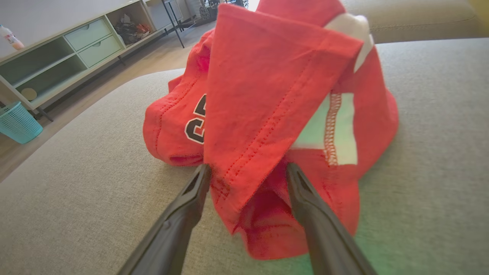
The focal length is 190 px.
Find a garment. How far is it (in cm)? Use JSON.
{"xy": [279, 94], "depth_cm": 9.9}
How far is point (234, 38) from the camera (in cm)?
10.4
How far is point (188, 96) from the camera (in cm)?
14.5
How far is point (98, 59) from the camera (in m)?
1.73
